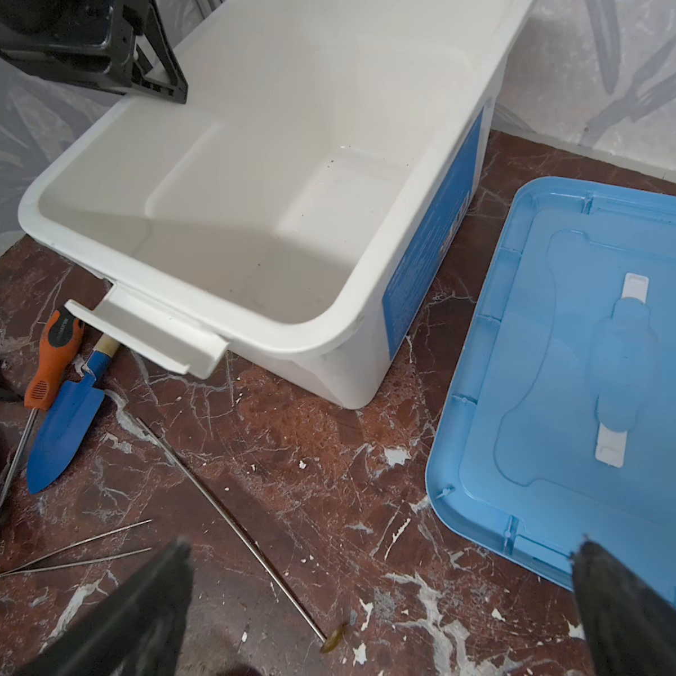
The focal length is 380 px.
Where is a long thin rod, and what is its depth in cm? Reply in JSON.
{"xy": [232, 522], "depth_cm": 30.2}
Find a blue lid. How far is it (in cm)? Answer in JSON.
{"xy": [640, 381], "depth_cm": 30.2}
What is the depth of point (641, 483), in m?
0.272
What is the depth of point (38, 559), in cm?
30.5
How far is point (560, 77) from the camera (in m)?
0.416
